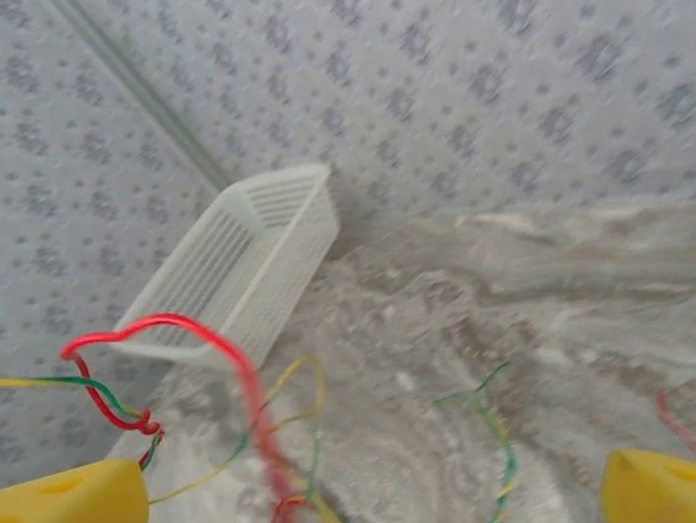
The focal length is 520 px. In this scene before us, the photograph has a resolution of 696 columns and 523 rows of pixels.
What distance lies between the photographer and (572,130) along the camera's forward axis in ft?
1.78

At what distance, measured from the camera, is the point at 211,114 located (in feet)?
2.75

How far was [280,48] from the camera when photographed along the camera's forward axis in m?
0.66

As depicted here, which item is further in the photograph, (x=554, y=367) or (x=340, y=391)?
(x=340, y=391)

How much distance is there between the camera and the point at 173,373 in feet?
2.65

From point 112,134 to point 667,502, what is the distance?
893mm

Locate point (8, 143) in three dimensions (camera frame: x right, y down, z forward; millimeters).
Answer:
(-464, -161, 724)

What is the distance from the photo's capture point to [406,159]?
0.70 m

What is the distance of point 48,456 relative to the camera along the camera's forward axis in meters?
0.75

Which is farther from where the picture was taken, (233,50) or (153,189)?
(153,189)

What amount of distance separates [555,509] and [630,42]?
1.310 feet

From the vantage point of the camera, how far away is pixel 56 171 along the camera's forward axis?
76.7 centimetres

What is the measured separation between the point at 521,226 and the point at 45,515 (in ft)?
1.99

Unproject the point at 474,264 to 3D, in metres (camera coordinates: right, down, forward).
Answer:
(0.153, 0.004, 0.615)

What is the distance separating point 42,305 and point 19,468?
230 mm

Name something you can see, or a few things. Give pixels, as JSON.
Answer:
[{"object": "red strand", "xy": [226, 349]}]

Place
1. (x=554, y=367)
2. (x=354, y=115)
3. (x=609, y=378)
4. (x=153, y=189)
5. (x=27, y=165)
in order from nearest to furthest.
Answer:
(x=609, y=378) < (x=554, y=367) < (x=354, y=115) < (x=27, y=165) < (x=153, y=189)

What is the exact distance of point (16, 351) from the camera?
72.7cm
